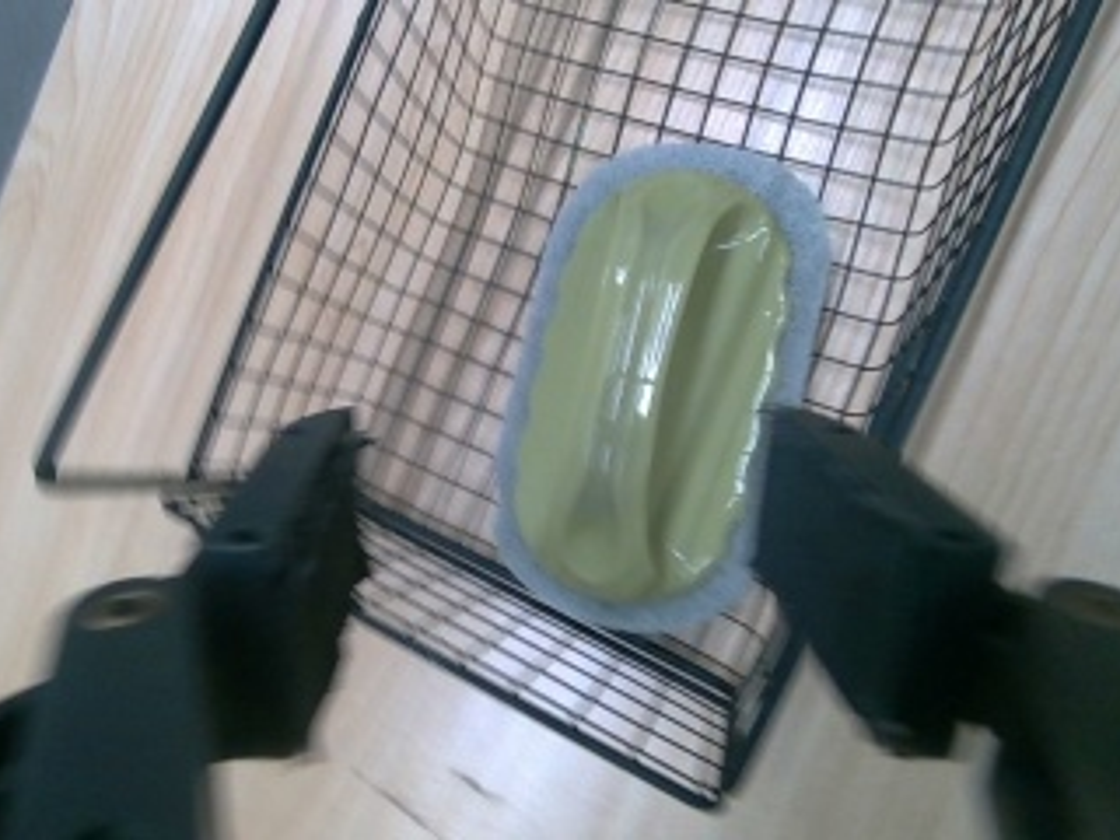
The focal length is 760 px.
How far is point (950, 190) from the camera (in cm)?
20.5
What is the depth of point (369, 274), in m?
0.27
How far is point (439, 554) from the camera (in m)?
0.25
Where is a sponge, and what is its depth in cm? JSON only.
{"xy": [677, 295], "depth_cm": 18.5}
